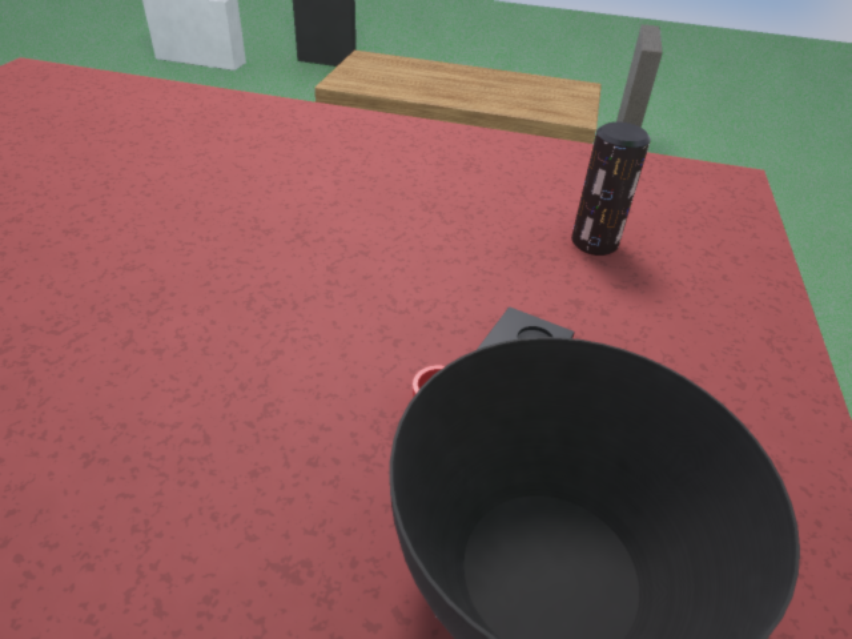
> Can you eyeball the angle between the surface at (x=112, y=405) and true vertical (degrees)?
about 90 degrees
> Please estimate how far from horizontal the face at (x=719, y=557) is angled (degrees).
about 65 degrees
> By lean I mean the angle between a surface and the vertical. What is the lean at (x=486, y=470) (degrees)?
about 36 degrees
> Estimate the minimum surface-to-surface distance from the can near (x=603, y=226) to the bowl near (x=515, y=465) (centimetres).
about 27.2 centimetres
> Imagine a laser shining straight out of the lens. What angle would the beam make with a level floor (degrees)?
about 41 degrees
